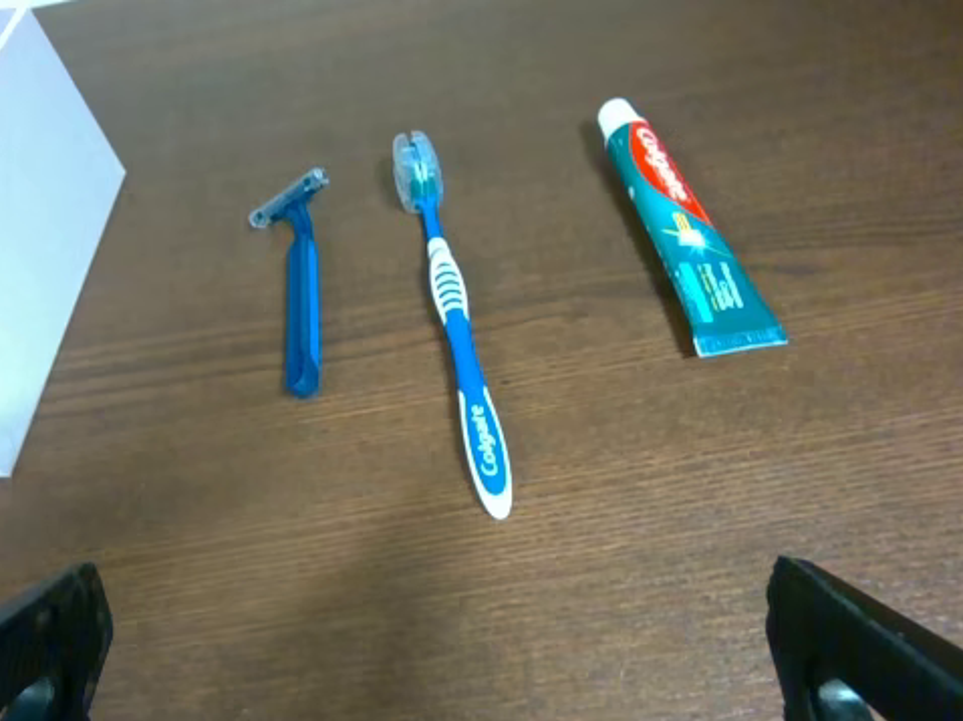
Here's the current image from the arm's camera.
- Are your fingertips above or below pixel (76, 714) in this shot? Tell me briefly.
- In the shot, the fingertips are above pixel (76, 714).
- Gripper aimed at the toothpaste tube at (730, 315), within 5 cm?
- no
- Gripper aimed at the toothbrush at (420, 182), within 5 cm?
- yes
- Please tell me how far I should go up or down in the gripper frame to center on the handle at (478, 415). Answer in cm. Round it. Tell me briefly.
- Move 4 cm down.
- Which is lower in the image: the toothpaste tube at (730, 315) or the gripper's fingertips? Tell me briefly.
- The gripper's fingertips are lower in the image.
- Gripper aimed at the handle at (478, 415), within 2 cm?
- no
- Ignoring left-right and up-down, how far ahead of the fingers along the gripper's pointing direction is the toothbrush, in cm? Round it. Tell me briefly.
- Estimated 24 cm.
